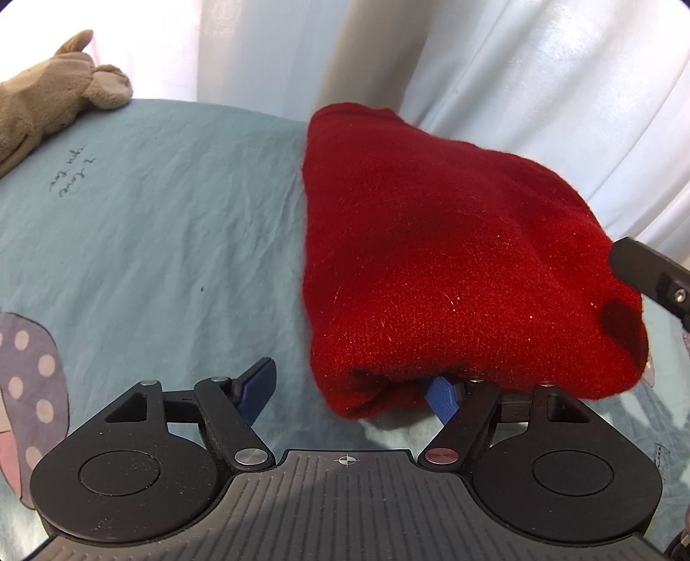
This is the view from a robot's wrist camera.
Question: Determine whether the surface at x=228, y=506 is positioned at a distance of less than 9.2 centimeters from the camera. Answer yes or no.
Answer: yes

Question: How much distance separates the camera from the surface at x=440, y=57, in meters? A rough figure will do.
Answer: The surface at x=440, y=57 has a depth from the camera of 0.32 meters.

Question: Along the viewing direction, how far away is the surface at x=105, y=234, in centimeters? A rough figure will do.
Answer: The distance between the lens and the surface at x=105, y=234 is 20 centimeters.

